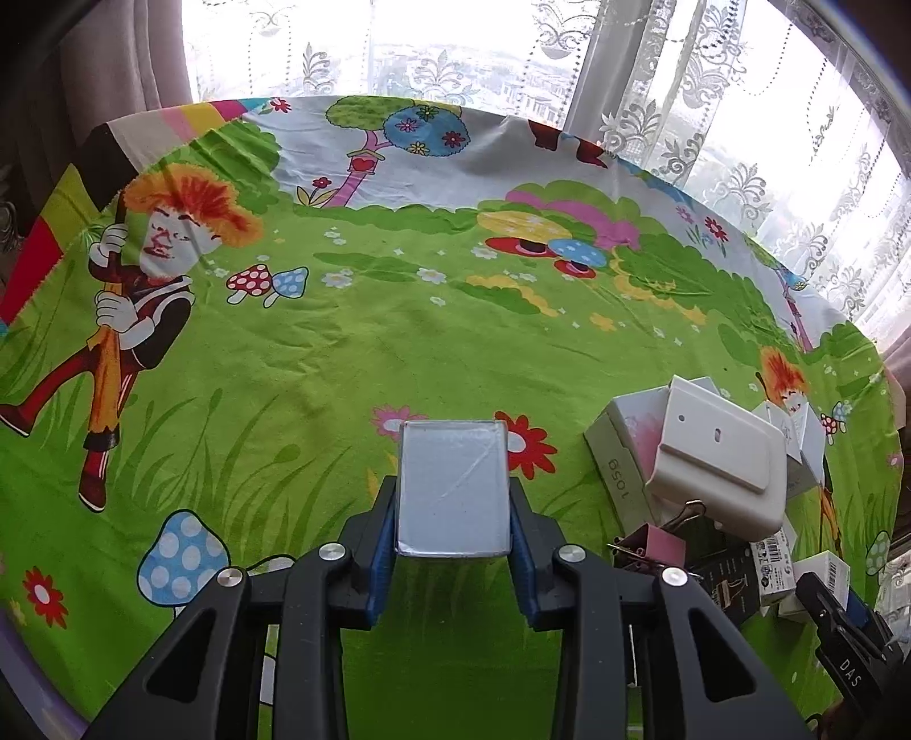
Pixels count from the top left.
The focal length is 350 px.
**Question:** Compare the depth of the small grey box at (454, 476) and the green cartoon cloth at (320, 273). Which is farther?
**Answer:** the green cartoon cloth

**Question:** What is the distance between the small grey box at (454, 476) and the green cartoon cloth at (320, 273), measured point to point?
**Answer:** approx. 177 millimetres

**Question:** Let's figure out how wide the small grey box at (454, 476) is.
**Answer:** approx. 32 millimetres

